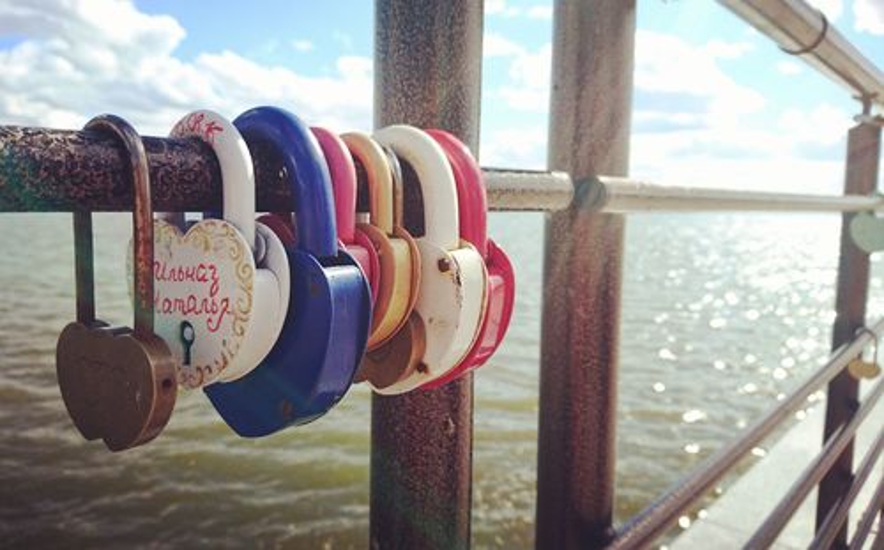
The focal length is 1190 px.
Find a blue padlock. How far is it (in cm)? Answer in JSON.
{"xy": [310, 305], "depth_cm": 40.5}
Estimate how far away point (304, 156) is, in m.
0.420
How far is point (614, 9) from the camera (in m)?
0.646
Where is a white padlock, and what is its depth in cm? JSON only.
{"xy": [239, 269], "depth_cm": 40.4}
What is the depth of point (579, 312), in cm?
67.6
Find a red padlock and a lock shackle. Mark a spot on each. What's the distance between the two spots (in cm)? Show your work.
Red padlock: pixel (485, 248), depth ≈ 50.9 cm
Lock shackle: pixel (137, 225), depth ≈ 38.8 cm
Gap across the image ≈ 11.9 cm
Depth gap = 50.9 - 38.8 = 12.1 cm
Distance = √(gap across the image² + depth gap²) = √(11.9² + 12.1²) = 17.0 cm
